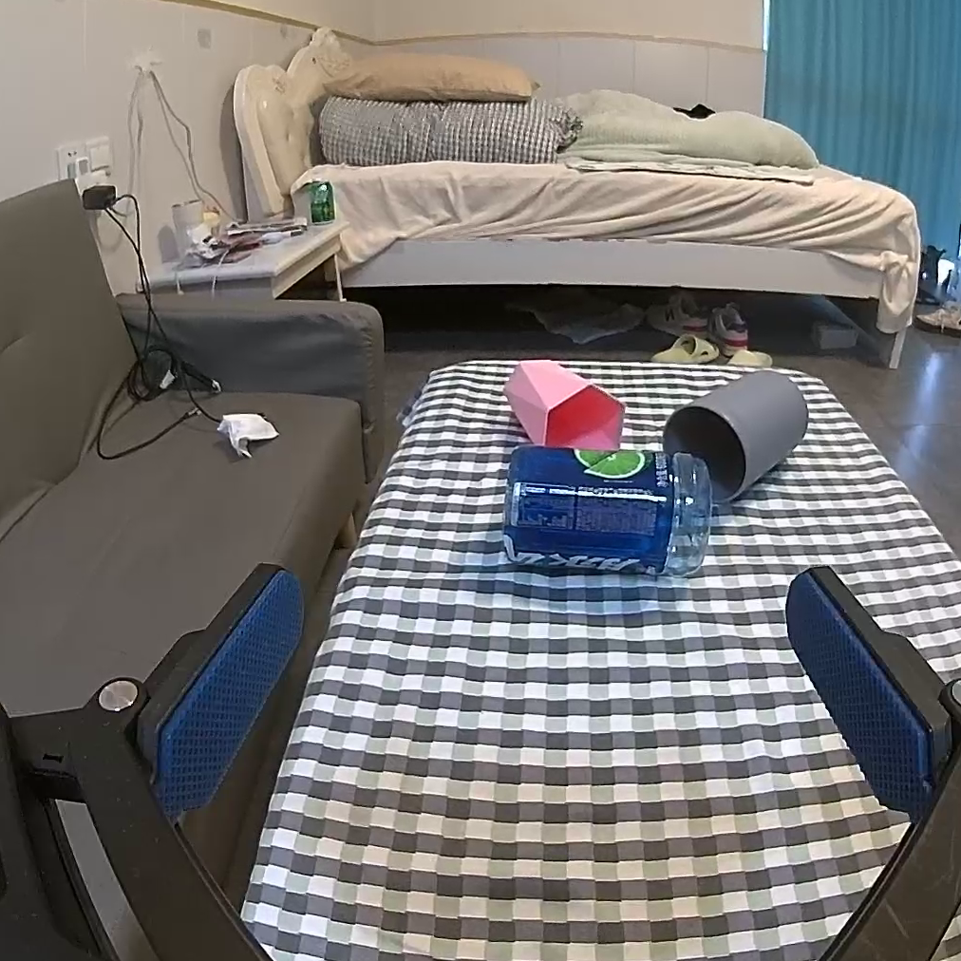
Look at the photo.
Which way, left or right, should the blue bottle be dragged across the image to reach the plain grey cup? -> Right
Assess: is the blue bottle too wide for a finger spread of 4 cm? Answer yes or no. -> Yes
